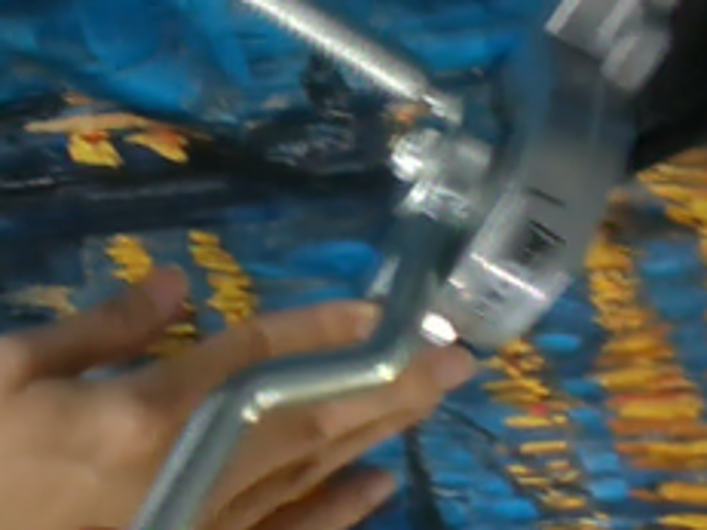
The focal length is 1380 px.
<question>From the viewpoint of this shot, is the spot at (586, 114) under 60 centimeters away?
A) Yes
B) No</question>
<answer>A</answer>
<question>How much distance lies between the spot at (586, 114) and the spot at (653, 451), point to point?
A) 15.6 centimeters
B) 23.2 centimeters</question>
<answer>A</answer>
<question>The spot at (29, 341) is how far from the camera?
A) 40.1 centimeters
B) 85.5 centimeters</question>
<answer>A</answer>
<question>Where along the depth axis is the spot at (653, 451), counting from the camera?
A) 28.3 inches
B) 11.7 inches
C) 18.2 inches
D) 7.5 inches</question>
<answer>C</answer>
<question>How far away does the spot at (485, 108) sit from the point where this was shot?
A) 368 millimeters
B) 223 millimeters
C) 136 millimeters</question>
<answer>A</answer>
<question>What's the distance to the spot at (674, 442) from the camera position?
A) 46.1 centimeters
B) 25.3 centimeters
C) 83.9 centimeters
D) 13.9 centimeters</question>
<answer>A</answer>
